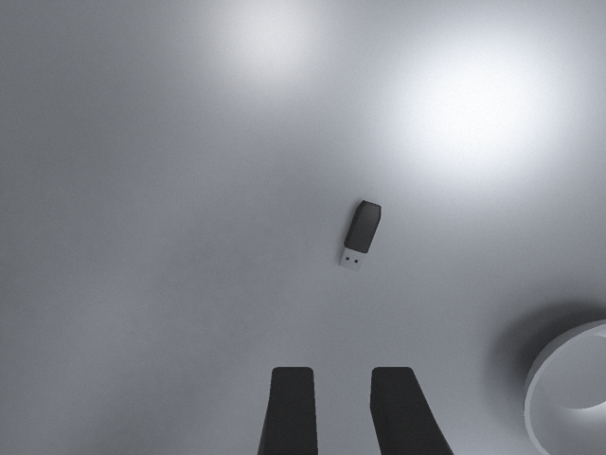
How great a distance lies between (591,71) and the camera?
215 mm

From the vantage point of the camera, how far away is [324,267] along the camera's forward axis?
9.66 inches

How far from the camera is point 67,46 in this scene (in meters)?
0.215

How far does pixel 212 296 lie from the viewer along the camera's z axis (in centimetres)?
25.1

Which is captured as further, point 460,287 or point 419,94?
point 460,287

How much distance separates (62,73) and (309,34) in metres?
0.133

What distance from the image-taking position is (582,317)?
0.825 ft

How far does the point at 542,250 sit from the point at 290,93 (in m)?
0.172

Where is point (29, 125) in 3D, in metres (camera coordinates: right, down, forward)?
(-0.151, -0.056, 0.226)

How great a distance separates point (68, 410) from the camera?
0.274 metres

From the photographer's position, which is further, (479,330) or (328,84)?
(479,330)

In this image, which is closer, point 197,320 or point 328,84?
point 328,84

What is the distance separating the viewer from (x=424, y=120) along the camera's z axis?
0.730ft

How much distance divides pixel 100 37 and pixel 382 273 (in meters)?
0.201

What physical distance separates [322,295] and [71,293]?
15.4 centimetres

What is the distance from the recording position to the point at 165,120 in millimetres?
224

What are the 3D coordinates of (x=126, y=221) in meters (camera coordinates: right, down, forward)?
(-0.103, -0.004, 0.240)

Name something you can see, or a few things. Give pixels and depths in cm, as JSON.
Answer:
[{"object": "bowl", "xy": [569, 393], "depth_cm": 26.1}, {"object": "plug", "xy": [360, 234], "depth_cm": 23.1}]
